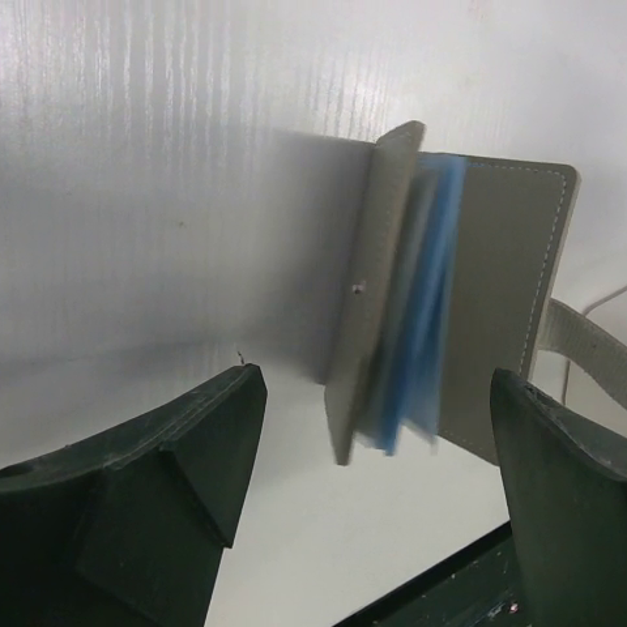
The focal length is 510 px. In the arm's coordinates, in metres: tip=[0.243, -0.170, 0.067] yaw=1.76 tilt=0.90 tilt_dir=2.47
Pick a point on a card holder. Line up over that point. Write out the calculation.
Card holder: pixel (517, 203)
Where the gripper would land: (267, 320)
Gap right in the image ≈ 0.050 m
Gap up in the image ≈ 0.045 m
Image right, in the arm's axes = (cos(yaw), sin(yaw)) = (cos(1.76), sin(1.76)) = (-0.188, 0.982)
Image up, in the arm's axes = (-sin(yaw), cos(yaw)) = (-0.982, -0.188)
Move = gap right · image right + gap up · image up = 0.050 · (-0.188, 0.982) + 0.045 · (-0.982, -0.188) = (-0.054, 0.041) m
Target = tip + move = (0.243, -0.170) + (-0.054, 0.041) = (0.189, -0.129) m
Length of the move = √((-0.054)² + 0.041²) = 0.068 m
Lined up already (within 0.02 m)? 0.068 ≥ 0.02, so no
